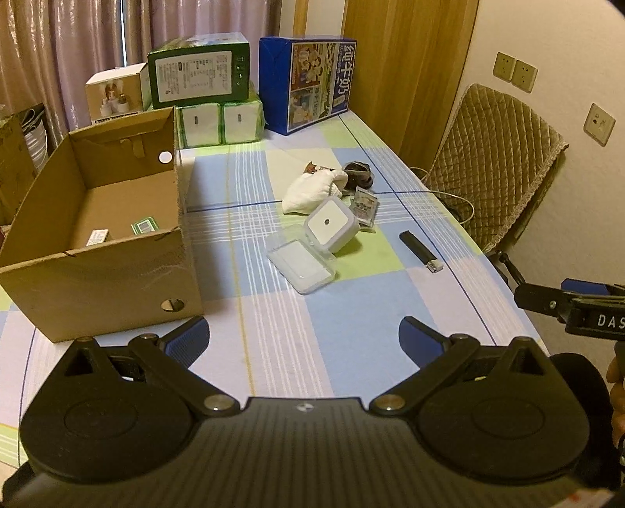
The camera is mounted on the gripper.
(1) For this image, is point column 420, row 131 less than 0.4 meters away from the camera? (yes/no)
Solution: no
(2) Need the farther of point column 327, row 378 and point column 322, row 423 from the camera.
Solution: point column 327, row 378
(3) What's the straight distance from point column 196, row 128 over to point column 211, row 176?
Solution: 0.135 meters
